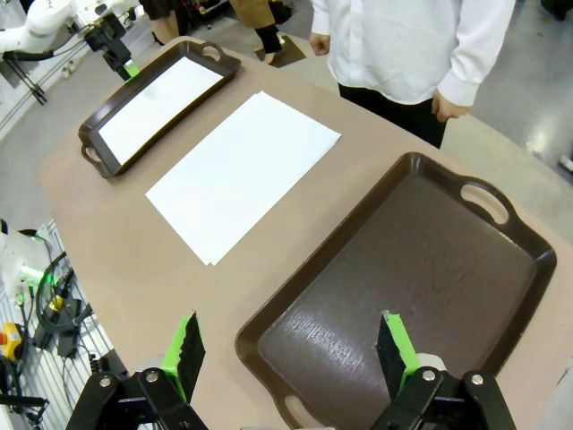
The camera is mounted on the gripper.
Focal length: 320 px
Q: From the image, estimate how long the paper seen at column 239, row 170 really is. (in centimeters)
A: 30.6
Q: Checking: how far is the paper seen at column 239, row 170 from my camera right now, in centimeters?
A: 54.5
